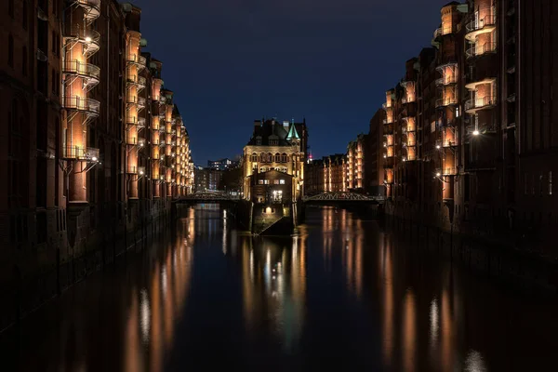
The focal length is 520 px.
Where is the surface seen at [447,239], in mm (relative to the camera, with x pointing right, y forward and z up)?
(20085, 62375, -6363)

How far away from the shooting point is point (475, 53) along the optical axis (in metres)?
51.5

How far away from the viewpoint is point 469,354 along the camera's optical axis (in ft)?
72.2

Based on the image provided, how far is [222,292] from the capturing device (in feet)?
117

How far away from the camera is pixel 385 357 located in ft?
71.8

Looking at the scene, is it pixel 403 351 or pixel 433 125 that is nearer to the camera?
pixel 403 351

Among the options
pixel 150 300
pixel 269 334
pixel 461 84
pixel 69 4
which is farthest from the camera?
pixel 461 84

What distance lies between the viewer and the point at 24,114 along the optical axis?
102ft

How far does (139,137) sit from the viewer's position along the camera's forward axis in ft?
259

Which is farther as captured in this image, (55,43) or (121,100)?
(121,100)

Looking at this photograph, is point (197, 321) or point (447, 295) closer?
point (197, 321)

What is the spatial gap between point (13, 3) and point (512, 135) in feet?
130

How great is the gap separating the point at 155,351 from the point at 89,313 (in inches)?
301

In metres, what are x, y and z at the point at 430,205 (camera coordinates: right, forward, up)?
(22.88, 79.38, -2.89)

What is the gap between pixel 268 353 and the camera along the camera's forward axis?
2231 centimetres

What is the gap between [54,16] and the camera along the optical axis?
118ft

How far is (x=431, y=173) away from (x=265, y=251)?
107ft

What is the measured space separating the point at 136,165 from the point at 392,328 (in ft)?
159

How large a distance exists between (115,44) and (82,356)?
4602 cm

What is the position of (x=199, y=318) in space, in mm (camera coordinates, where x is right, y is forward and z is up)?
(-4304, 28375, -7174)

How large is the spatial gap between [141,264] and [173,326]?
21.2m

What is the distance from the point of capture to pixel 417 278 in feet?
134

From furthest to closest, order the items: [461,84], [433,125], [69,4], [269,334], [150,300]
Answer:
[433,125]
[461,84]
[69,4]
[150,300]
[269,334]
